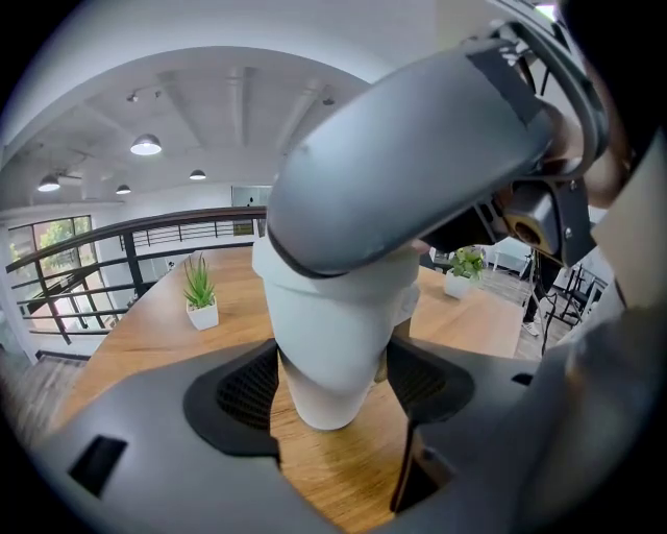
Measured from the camera, the farther of pixel (192,242) and pixel (237,317) is pixel (192,242).
The distance from the camera to pixel (205,191) comes out to 13.4 ft.
Relative to the camera, pixel (307,121) sits at a depth of 10.7 ft.
Measured from the camera, pixel (288,138) is 12.6 ft away.
